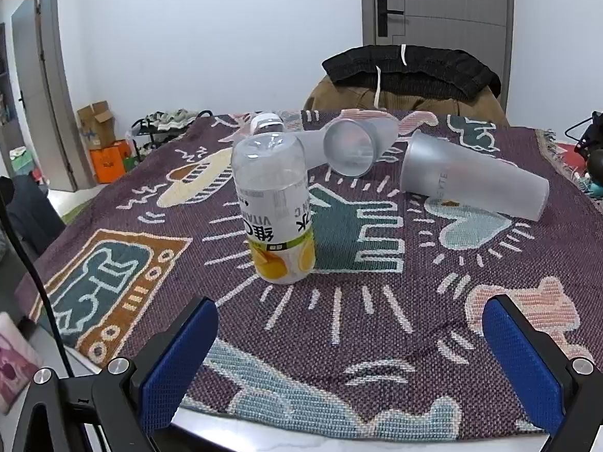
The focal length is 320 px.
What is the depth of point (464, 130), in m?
0.61
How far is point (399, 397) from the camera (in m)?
0.19
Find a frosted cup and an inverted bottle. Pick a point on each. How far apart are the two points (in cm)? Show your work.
Frosted cup: pixel (473, 177), depth ≈ 36.4 cm
Inverted bottle: pixel (275, 208), depth ≈ 24.5 cm
Gap in the image plane ≈ 21.2 cm
Depth gap = 36.4 - 24.5 = 11.9 cm
Distance = √(gap in the image plane² + depth gap²) = √(21.2² + 11.9²) = 24.3 cm
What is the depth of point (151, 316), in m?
0.25
